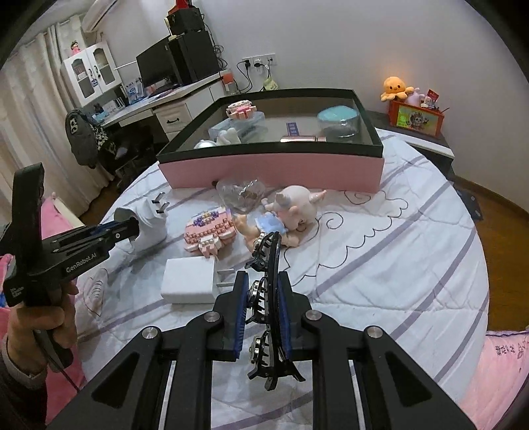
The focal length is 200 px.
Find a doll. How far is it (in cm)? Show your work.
Position in the image: (293, 208)
Endpoints: (245, 242), (322, 198)
Span in the image = √((322 − 245)² + (242 − 198)²) = 89 px
Physical span ≈ 7.9 cm
Depth = focal length × physical span ÷ span in the image = 200 × 7.9 ÷ 89 = 17.8 cm
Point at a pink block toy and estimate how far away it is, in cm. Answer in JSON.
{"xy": [210, 230], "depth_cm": 17.6}
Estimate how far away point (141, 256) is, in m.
0.207
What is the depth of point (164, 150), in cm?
25.3
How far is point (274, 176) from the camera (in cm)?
22.1
